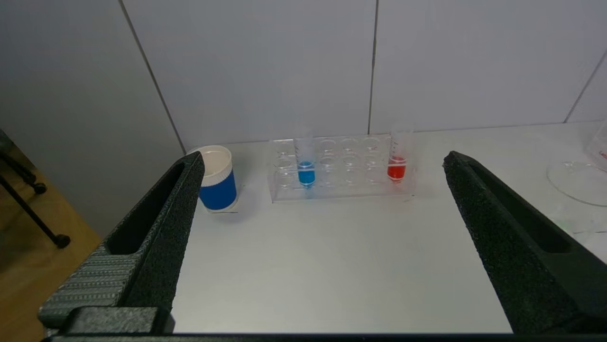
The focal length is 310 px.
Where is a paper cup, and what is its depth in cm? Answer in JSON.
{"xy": [218, 186], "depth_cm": 47.1}
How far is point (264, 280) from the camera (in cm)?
41.7
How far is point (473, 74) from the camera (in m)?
0.539
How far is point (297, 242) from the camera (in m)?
0.455
